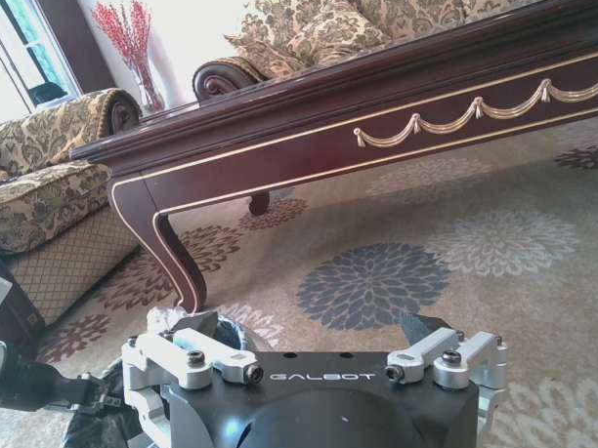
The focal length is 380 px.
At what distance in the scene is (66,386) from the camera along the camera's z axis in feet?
1.339

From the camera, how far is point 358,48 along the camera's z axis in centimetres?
202.9

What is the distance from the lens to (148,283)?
1.329 m

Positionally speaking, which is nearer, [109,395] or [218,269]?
[109,395]

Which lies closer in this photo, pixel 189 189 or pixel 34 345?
pixel 189 189

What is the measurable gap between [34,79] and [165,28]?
3.327 ft

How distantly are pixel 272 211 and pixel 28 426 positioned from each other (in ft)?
3.571

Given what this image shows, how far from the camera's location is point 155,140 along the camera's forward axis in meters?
0.815

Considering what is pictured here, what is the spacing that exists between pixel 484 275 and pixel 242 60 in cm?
161.1

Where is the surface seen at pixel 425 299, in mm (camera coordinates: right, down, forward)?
(276, 165, 837)

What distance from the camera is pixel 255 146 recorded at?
80.3 cm

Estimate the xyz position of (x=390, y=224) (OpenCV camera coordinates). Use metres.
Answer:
(0.288, 0.000, 1.219)

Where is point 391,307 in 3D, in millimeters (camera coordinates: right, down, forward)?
(203, 185, 842)

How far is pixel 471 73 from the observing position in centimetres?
67.8

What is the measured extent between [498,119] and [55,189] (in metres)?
1.227

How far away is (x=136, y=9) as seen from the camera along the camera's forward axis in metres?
2.621

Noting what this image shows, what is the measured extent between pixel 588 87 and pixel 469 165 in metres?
0.824

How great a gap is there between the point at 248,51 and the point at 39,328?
1.571 meters

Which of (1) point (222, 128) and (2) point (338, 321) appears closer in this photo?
(1) point (222, 128)

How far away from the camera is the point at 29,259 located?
111.9 cm

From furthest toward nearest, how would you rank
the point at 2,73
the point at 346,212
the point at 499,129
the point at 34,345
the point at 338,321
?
the point at 2,73, the point at 346,212, the point at 34,345, the point at 338,321, the point at 499,129

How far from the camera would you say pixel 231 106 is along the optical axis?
0.744 meters

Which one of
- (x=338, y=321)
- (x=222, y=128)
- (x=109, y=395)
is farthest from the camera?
(x=338, y=321)
